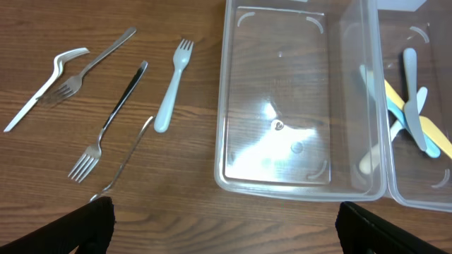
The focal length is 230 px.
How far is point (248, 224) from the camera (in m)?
0.321
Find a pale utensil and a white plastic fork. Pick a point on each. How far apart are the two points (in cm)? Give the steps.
Pale utensil: pixel (69, 55), depth ≈ 36.0 cm
White plastic fork: pixel (181, 58), depth ≈ 36.6 cm
Difference across the image ≈ 17.7 cm
Depth difference = 36.6 - 36.0 = 0.6 cm
Straight-line distance = √(difference across the image² + depth difference²) = √(17.7² + 0.6²) = 17.7 cm
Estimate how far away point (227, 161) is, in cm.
33.9
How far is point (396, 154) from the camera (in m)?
0.350
